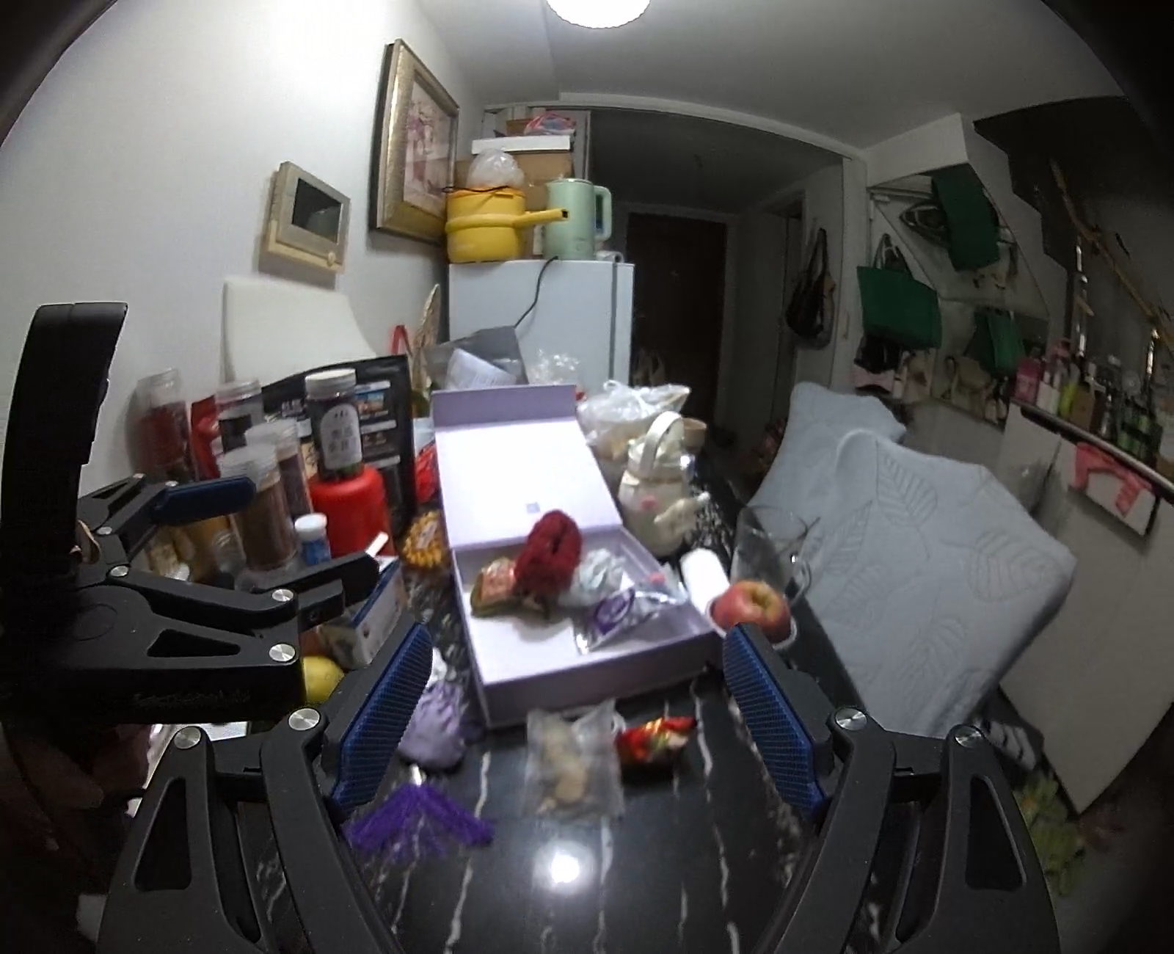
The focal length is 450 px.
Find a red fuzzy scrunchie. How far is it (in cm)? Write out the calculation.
Pixel: (552, 551)
Opposite edges: (524, 546), (576, 567)
Apparent span = sqrt((576 - 524)^2 + (567 - 546)^2) = 56 px
Physical span: about 6.1 cm
Distance from the camera = focal length * physical span / apparent span = 450 * 6.1 / 56 = 49.0 cm
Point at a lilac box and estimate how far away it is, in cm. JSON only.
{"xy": [515, 459], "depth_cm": 63.3}
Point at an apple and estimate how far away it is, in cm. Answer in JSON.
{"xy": [748, 601], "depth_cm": 40.4}
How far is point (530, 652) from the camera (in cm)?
44.6
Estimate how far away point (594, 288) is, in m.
1.126
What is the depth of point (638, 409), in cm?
68.8
